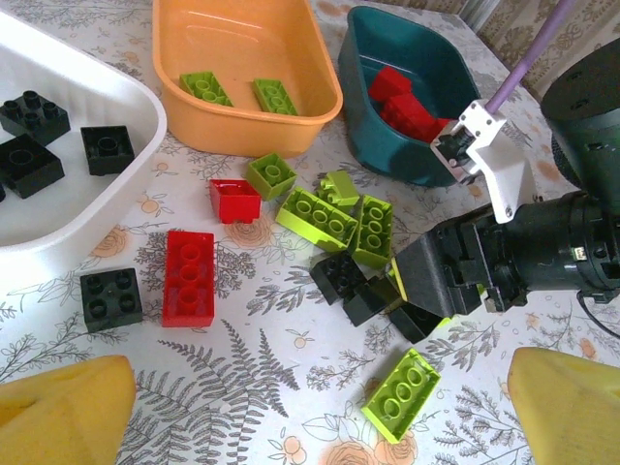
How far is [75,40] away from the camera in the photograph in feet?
1.181

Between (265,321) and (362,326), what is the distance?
0.079 m

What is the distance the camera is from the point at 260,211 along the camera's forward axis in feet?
1.076

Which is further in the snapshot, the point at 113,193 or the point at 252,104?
the point at 252,104

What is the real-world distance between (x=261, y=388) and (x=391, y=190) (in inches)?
9.61

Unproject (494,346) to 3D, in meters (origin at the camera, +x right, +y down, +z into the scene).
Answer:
(0.164, 0.102, 0.338)

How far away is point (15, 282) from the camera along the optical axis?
22.2 cm

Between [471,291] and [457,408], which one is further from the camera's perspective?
[457,408]

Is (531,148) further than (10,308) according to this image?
Yes

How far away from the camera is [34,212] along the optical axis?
10.14 inches

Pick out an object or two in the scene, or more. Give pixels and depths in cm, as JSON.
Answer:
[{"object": "black bricks", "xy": [368, 302], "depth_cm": 28.0}, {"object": "white tray", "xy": [107, 218], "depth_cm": 23.6}, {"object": "counter", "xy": [291, 387], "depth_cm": 25.8}]

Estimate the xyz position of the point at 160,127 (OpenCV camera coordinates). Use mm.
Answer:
(-104, -72, 255)

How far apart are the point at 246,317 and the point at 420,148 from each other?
8.71 inches

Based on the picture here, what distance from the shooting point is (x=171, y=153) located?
0.328 metres

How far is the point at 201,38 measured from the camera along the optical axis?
1.388ft

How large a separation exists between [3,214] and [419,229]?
345mm

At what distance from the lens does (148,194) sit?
29.9cm

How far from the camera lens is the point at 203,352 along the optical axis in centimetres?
25.1
